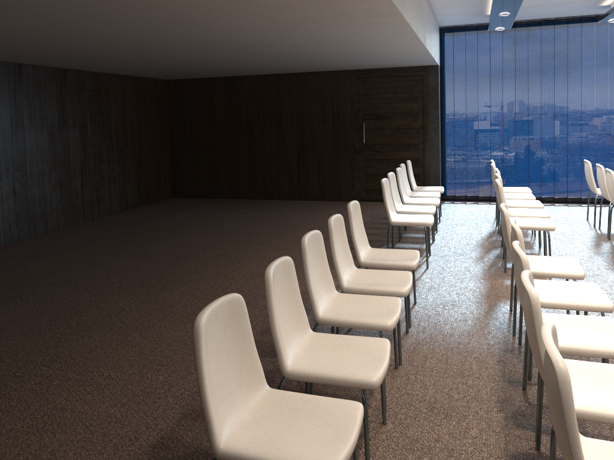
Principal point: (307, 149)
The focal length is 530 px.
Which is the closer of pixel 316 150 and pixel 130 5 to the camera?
pixel 130 5

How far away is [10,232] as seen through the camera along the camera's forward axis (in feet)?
23.5

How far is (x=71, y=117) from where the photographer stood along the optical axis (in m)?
8.25

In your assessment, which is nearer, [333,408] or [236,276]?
[333,408]

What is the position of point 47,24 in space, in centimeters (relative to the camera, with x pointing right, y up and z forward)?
(-226, 108, 458)

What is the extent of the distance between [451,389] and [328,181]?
6.98m

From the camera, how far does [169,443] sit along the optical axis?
2.59 meters

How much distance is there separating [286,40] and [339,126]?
412 cm

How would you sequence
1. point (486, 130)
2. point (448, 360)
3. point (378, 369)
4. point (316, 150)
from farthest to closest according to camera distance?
point (316, 150), point (486, 130), point (448, 360), point (378, 369)

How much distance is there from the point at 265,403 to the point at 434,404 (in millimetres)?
1241

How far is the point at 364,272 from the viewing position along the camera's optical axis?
12.4 feet

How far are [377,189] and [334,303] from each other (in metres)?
6.66

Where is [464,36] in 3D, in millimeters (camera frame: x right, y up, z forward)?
(2789, 1988, 9312)

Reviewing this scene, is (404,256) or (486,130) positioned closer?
(404,256)

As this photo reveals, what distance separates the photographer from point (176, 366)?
3400 mm

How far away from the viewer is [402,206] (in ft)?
21.2

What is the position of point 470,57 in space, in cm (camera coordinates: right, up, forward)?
(290, 161, 928)

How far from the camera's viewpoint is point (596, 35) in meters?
8.64

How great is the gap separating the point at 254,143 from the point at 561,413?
29.8 ft

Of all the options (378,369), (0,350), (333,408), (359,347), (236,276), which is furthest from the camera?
(236,276)

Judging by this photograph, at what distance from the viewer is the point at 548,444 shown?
98.6 inches

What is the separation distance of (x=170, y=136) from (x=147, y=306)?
6754 millimetres

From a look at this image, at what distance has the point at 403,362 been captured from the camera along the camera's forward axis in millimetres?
3372
